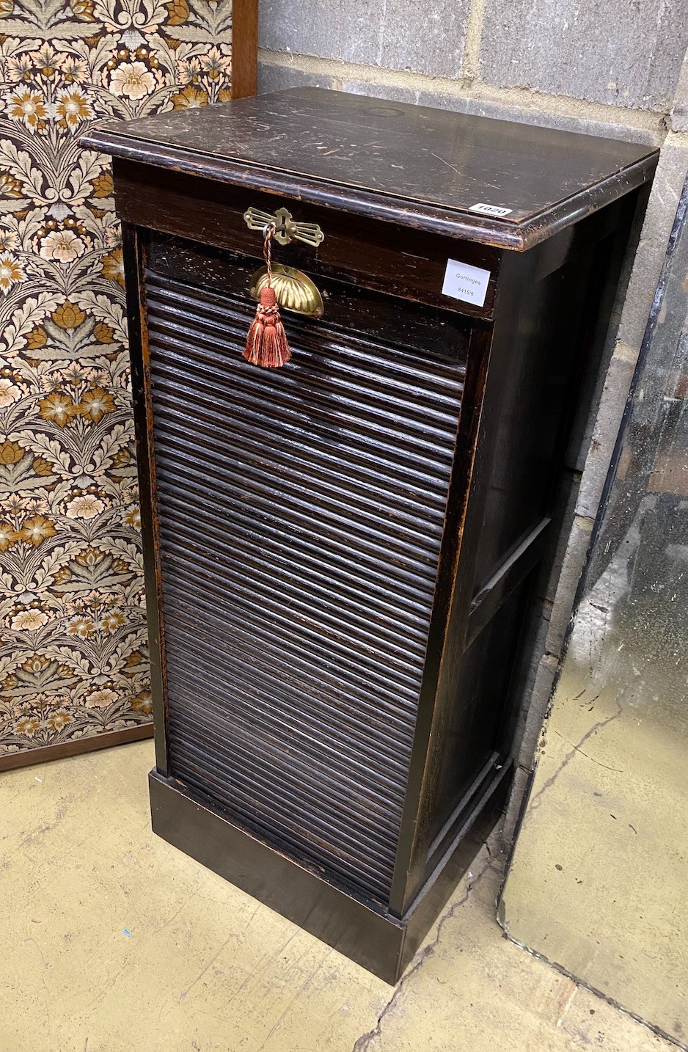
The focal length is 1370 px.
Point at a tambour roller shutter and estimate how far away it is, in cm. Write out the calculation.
Position in the image: (298, 568)
Opposite edges: (287, 321), (334, 879)
Size in the image = sqrt((334 - 287)^2 + (879 - 321)^2) = 560 px
Real size: about 67.0 cm
Depth = focal length * real size / size in the image = 1370 * 67.0 / 560 = 163.9 cm
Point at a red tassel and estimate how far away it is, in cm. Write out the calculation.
Position in the image: (268, 322)
Opposite edges: (266, 368), (268, 223)
Size in the image = sqrt((268 - 266)^2 + (368 - 223)^2) = 145 px
Real size: about 15.1 cm
Depth = focal length * real size / size in the image = 1370 * 15.1 / 145 = 142.7 cm
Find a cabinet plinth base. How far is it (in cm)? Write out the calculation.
Position in the image: (310, 888)
Opposite edges: (152, 828), (443, 901)
Size in the image = sqrt((443 - 152)^2 + (901 - 828)^2) = 300 px
Real size: about 41.6 cm
Depth = focal length * real size / size in the image = 1370 * 41.6 / 300 = 190.0 cm
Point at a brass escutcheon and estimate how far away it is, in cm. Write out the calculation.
Position in the image: (284, 227)
Opposite edges: (244, 213), (324, 239)
Size in the image = sqrt((324 - 244)^2 + (239 - 213)^2) = 84 px
Real size: about 8.6 cm
Depth = focal length * real size / size in the image = 1370 * 8.6 / 84 = 140.3 cm
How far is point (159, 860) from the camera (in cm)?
201.0
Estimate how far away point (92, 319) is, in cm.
184.1
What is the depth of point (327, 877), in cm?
184.1
